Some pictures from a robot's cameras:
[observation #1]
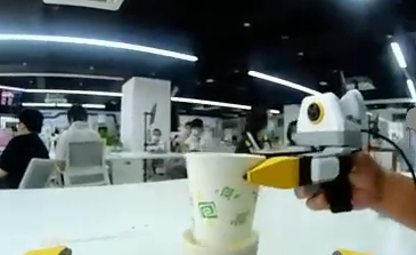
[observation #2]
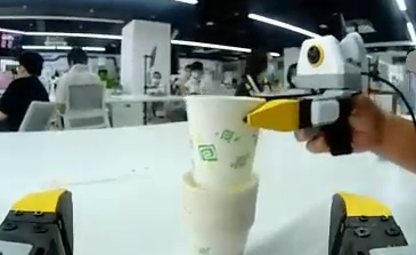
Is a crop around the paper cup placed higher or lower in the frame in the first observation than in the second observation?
lower
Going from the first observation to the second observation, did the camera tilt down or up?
down
